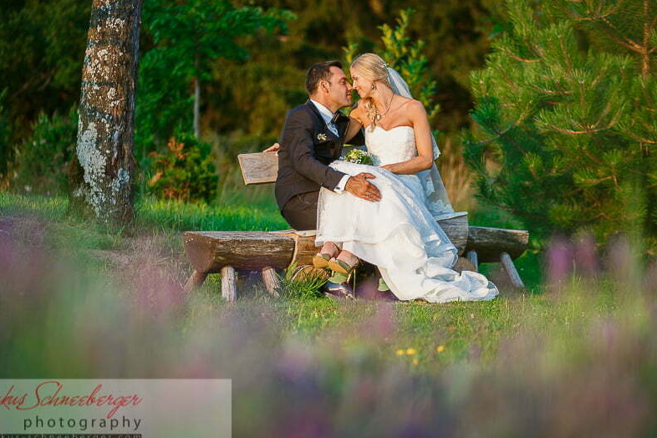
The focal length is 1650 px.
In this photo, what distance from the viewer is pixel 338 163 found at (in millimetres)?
10679

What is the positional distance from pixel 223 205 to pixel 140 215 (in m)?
6.02

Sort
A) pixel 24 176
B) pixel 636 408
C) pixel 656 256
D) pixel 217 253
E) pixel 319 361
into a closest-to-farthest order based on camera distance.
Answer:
pixel 636 408 → pixel 319 361 → pixel 217 253 → pixel 656 256 → pixel 24 176

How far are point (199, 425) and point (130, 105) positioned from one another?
7.98 metres

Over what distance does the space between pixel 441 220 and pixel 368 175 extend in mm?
1080

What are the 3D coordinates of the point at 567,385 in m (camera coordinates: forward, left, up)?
(4.91, -0.71, -0.50)

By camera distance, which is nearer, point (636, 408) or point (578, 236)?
point (636, 408)

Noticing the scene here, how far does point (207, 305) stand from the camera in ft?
29.6

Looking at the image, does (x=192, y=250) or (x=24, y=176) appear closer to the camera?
(x=192, y=250)

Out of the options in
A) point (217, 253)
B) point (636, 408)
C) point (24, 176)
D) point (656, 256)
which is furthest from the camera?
point (24, 176)

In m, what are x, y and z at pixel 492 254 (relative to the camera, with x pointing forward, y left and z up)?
(12.31, -1.23, -0.26)

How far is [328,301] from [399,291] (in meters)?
0.47

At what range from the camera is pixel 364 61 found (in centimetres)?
1126

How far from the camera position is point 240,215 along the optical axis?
637 inches

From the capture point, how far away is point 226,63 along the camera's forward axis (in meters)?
37.7

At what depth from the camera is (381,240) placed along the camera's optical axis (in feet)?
33.5

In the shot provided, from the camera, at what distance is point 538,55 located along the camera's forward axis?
12.7 m

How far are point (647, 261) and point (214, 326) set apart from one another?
635cm

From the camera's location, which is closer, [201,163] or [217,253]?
[217,253]

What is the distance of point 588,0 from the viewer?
11945 millimetres

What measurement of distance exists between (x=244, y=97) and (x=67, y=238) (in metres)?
27.1

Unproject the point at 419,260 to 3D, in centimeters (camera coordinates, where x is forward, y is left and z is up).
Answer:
(1025, -56, -26)

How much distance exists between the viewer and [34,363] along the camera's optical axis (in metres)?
5.05
